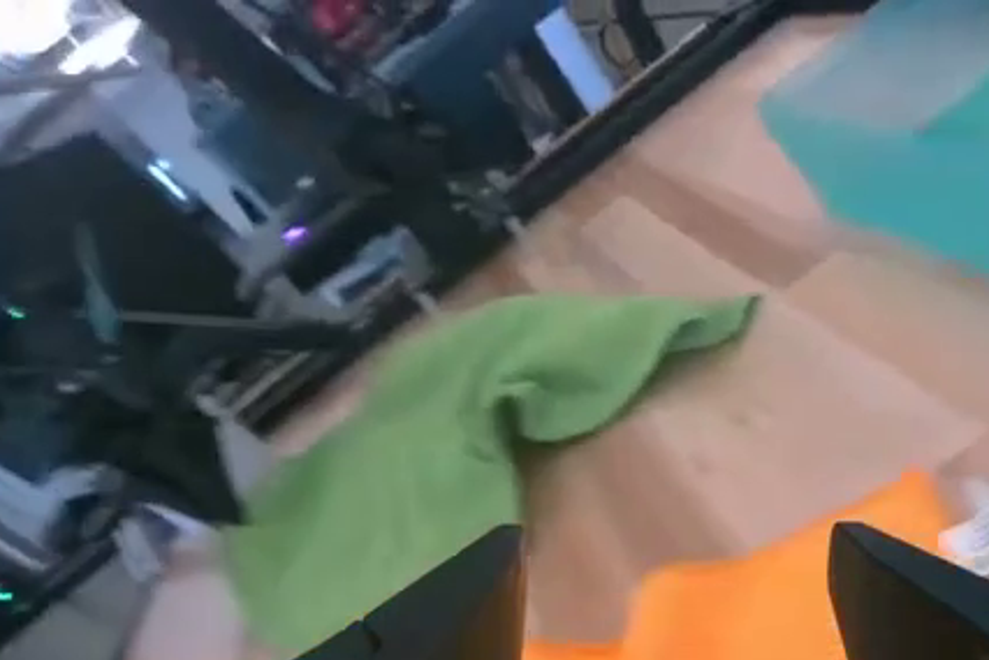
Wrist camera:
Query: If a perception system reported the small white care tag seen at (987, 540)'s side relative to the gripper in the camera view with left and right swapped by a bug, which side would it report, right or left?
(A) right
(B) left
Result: B
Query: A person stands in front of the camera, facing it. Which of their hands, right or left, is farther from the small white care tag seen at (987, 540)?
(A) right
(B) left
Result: A
